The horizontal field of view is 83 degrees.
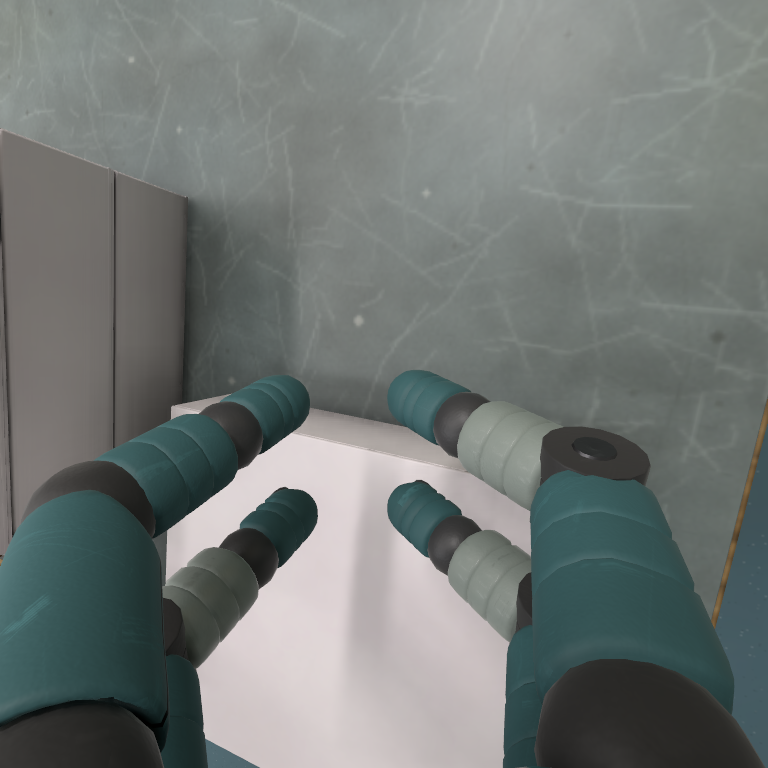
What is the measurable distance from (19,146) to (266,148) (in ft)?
0.358

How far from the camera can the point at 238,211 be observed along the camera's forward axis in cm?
24.9

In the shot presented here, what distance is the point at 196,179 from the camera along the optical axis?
25.6 centimetres

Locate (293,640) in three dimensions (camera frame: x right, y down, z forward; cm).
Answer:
(-4.4, 12.4, 20.9)

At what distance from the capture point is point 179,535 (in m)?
0.227

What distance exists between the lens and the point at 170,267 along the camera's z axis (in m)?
0.255

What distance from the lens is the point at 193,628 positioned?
90mm

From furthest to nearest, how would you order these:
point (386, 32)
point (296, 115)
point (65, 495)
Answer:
1. point (296, 115)
2. point (386, 32)
3. point (65, 495)

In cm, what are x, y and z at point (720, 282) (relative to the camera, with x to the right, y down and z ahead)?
(13.6, -4.1, 17.5)

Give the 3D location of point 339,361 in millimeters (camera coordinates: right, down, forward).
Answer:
(-24, -12, 238)

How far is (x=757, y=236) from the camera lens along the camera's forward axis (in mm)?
170

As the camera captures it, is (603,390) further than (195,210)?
No

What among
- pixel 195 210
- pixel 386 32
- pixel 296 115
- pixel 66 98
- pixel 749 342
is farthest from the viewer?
pixel 66 98

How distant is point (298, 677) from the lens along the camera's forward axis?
0.691ft

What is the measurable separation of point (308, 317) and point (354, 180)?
0.247ft

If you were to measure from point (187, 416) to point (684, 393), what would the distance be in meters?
0.193

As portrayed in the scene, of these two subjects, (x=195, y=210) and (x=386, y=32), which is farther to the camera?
(x=195, y=210)

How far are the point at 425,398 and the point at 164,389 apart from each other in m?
0.216

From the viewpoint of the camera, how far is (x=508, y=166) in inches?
7.77

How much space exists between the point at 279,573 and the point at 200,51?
28.7cm

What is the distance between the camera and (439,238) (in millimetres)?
212

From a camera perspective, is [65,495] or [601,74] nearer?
[65,495]

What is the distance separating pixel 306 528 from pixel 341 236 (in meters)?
0.159
